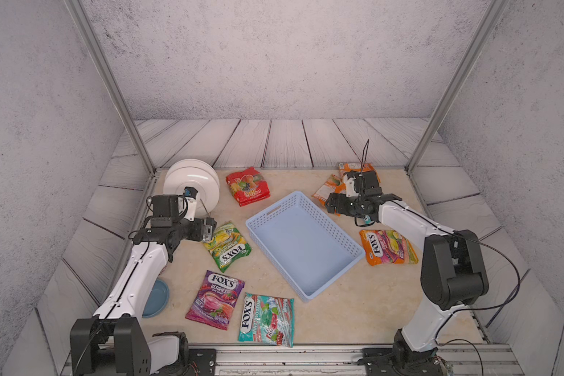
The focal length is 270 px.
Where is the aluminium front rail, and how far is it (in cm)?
(309, 365), 75.5 cm
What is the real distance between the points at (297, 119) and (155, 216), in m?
0.664
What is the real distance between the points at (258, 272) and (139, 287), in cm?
50.3
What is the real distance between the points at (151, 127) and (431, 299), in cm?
107.5
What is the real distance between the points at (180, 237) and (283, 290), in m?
0.390
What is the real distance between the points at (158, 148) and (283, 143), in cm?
54.1
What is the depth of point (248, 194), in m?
1.090
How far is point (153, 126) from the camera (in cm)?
109.8
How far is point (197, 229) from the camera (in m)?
0.760
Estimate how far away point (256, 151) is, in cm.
119.5
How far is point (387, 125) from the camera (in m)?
1.099
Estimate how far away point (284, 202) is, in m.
1.028
